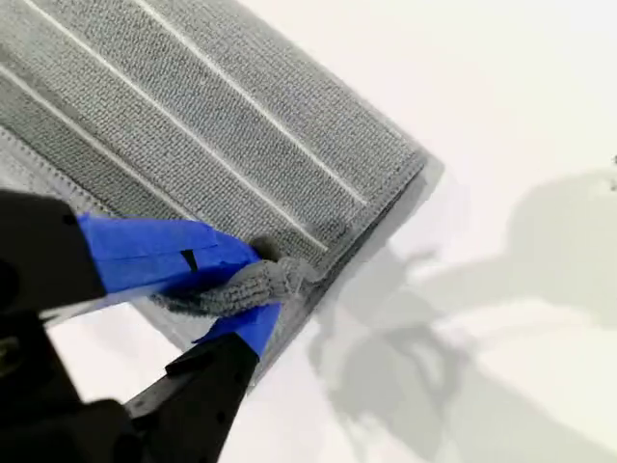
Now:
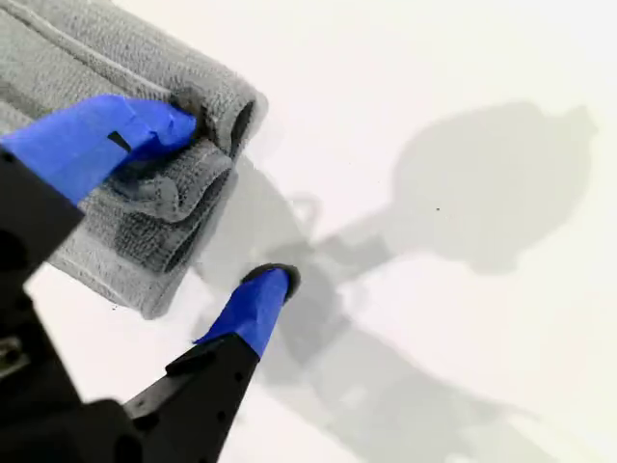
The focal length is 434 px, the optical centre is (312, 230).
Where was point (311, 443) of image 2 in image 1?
out of view
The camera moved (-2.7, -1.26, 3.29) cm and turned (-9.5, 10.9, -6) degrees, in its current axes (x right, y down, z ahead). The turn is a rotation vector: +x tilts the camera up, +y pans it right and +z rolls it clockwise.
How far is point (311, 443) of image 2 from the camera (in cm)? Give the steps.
Match in image 1: out of view, so can't triangulate
Depth ≈ 21.4 cm
